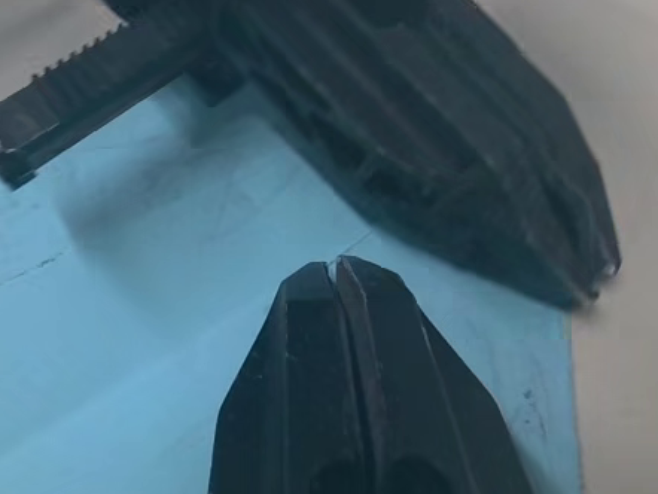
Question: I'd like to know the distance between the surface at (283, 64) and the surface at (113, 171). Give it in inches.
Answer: 1.9

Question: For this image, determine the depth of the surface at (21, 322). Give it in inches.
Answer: 4.2

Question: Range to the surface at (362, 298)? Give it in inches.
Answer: 3.1

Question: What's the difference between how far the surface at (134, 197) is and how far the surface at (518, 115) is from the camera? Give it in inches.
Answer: 1.0

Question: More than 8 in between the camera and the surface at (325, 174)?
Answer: no

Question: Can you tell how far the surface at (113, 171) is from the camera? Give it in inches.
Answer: 4.7

